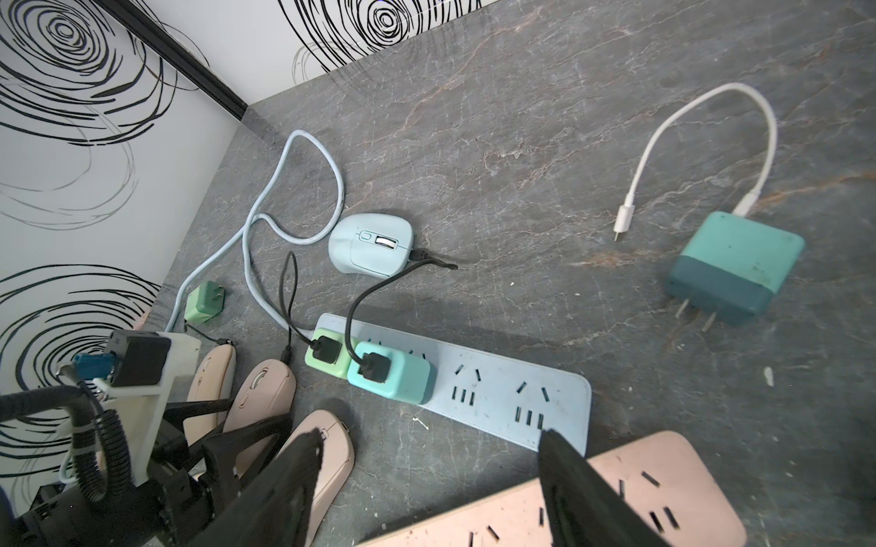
### If the gripper stays where it is, which is farther from its fingertips, the light green charger near (332, 368) or the teal adapter near (734, 265)?
teal adapter

### The strip near (497, 393) stays put; if you carried the light green charger near (332, 368) there, would you move it right or left across the image?
right

### On screen, relative to the teal adapter near (734, 265), is the strip near (497, 393) up or down?
down

### If the gripper were moved 4 cm forward, would its fingertips stop short of the strip near (497, 393)?
Yes

